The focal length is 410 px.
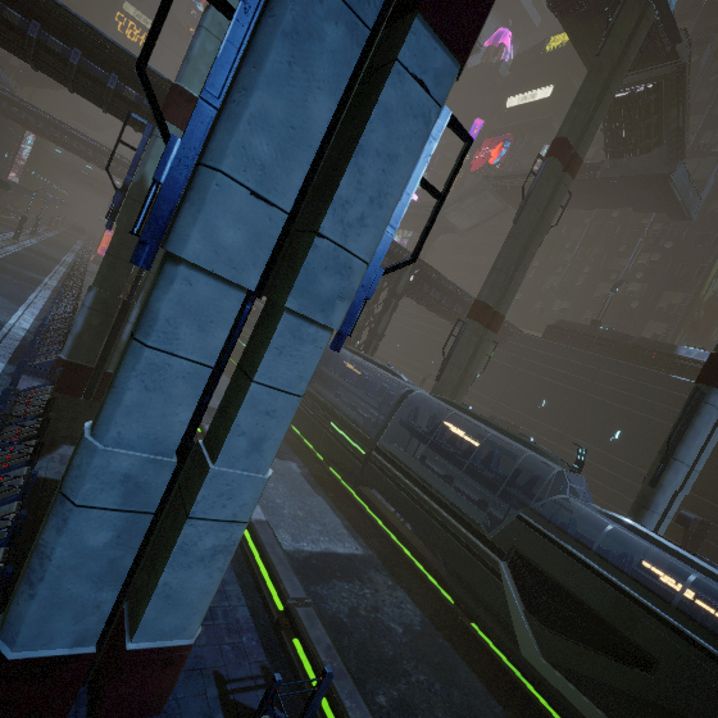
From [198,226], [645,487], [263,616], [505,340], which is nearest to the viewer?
[198,226]

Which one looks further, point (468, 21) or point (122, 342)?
point (122, 342)

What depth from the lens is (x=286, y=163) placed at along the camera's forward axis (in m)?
4.22

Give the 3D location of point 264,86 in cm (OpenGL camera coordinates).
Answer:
(-88, 254, -393)

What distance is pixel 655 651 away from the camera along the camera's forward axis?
327 inches

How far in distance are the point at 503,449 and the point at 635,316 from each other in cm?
3053

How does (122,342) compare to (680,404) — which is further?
(680,404)

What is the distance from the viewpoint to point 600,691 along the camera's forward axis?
888cm

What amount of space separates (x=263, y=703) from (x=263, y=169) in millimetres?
6474

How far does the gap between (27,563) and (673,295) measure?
4620cm

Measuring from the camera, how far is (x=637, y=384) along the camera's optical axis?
26305 millimetres

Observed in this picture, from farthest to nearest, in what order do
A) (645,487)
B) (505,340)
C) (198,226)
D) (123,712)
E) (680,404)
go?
(505,340) → (680,404) → (645,487) → (123,712) → (198,226)

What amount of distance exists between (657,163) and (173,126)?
33.3m

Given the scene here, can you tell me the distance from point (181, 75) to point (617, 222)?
4310 centimetres

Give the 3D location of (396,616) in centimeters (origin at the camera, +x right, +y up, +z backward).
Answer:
(111, -752, -1173)

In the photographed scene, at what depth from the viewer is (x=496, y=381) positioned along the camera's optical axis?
3463cm

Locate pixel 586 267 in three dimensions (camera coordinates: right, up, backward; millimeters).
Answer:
(23416, 9368, -42434)

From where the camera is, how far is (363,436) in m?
17.6

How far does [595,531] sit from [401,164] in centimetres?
2831

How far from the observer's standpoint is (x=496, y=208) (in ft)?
158

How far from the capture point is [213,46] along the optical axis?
497 inches

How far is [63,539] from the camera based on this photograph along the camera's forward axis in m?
4.12
